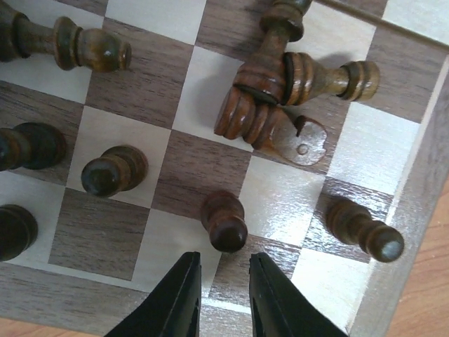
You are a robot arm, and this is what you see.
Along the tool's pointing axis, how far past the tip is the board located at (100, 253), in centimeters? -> 0.7 cm
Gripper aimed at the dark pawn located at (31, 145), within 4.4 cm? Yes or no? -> no
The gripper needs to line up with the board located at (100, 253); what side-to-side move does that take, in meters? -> 0.047 m to the left
